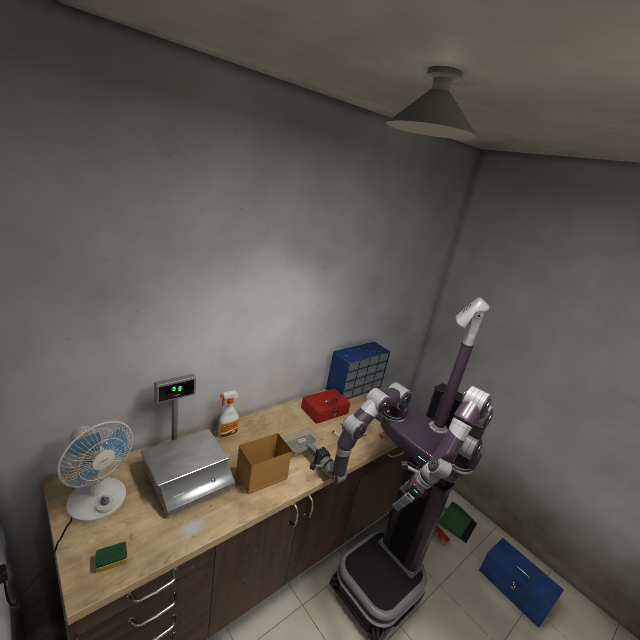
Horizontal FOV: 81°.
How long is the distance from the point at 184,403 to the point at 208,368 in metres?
0.211

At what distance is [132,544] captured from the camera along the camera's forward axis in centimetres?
137.0

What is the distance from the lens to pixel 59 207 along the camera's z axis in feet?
4.031

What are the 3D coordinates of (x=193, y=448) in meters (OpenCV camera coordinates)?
(-0.585, 0.594, 1.713)

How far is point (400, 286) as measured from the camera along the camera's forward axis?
2.635m

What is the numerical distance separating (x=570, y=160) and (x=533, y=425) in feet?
5.642

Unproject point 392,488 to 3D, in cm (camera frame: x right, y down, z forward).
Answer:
(48.6, 113.0, 248.5)

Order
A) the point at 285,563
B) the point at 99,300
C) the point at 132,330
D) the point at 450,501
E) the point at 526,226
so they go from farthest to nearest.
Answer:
1. the point at 450,501
2. the point at 526,226
3. the point at 285,563
4. the point at 132,330
5. the point at 99,300

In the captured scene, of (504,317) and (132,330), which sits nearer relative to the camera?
(132,330)

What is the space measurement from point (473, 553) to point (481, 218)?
7.781 ft

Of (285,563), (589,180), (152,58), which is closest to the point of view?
(152,58)

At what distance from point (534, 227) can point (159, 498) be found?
260.6 cm

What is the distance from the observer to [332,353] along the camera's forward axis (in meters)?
2.447

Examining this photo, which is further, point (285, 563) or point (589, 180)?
point (589, 180)

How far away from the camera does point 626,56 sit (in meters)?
0.744

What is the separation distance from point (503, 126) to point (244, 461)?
1.898 meters

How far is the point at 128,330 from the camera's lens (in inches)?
60.43

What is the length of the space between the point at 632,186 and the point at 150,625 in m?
3.104

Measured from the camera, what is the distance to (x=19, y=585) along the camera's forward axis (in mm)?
1679

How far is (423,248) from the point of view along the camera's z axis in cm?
262.9

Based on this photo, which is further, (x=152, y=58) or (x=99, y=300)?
(x=99, y=300)

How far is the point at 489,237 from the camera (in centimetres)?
263.6

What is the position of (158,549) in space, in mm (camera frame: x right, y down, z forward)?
(-597, 848, 1369)
